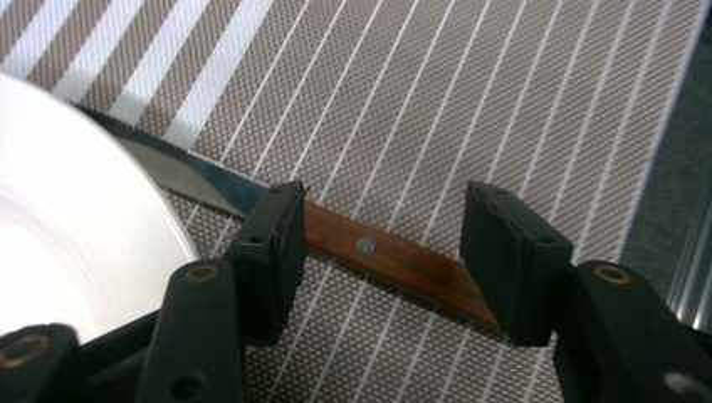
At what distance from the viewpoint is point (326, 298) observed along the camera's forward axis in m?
0.126

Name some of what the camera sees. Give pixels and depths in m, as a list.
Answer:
- plate (68, 227): 0.096 m
- wooden handle (395, 259): 0.121 m
- placemat (437, 109): 0.138 m

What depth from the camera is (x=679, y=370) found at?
0.154 feet

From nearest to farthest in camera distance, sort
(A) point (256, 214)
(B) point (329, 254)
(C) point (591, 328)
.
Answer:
1. (C) point (591, 328)
2. (A) point (256, 214)
3. (B) point (329, 254)

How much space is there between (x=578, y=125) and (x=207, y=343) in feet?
0.483

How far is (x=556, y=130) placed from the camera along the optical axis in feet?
0.456

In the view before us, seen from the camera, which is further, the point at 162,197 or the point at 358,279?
the point at 358,279

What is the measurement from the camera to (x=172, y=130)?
13.2 centimetres

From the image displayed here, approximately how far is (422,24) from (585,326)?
12.0 cm

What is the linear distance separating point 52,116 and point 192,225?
0.165 ft

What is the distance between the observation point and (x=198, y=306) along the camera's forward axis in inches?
2.31

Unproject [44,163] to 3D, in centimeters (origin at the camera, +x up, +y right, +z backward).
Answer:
(1.0, -8.2, -9.5)

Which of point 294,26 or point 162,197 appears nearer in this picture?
point 162,197

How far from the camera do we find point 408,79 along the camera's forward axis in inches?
5.45

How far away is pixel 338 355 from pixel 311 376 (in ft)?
0.037

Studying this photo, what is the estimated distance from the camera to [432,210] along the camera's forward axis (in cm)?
13.2

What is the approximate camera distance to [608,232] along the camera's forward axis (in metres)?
0.134

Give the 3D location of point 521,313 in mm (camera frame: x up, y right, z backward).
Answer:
(-23, 34, -75)
